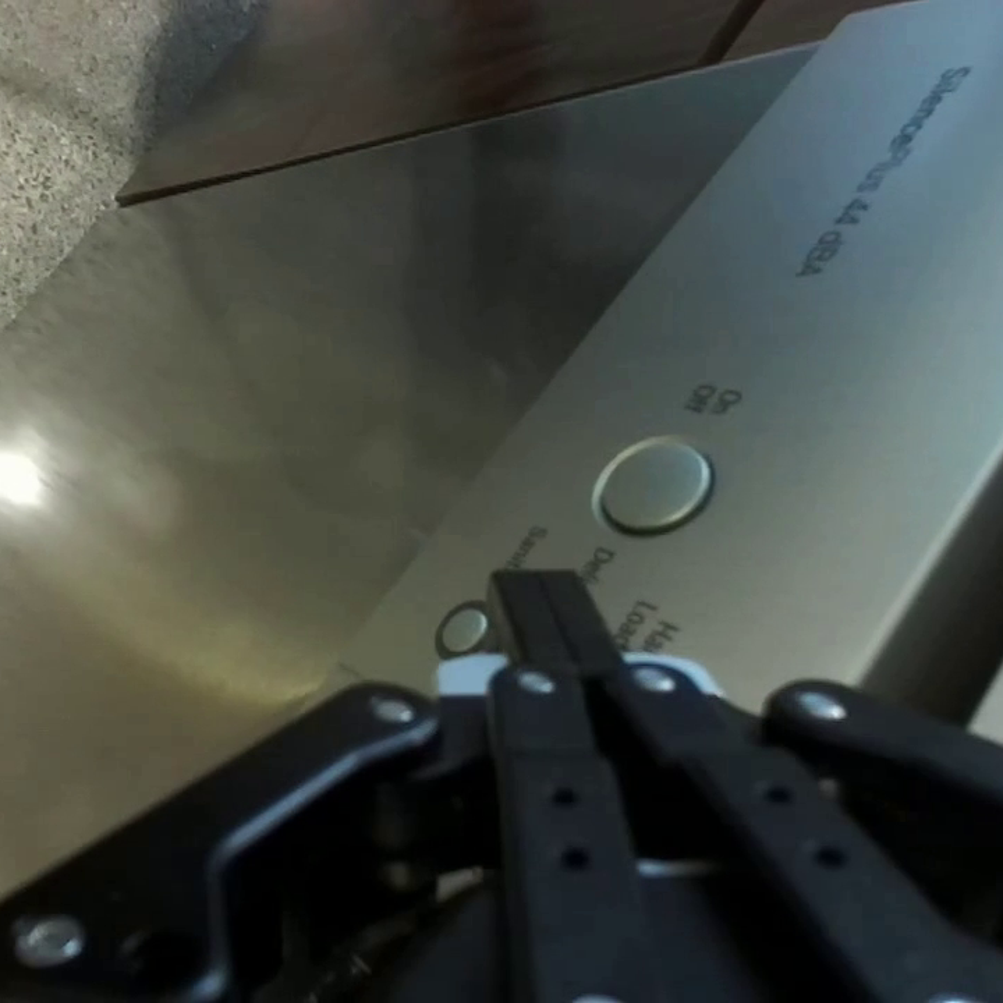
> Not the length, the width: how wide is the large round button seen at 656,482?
The span of the large round button seen at 656,482 from edge to edge is 22 millimeters.
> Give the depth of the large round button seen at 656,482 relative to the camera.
The distance between the camera and the large round button seen at 656,482 comes out to 191 millimeters.
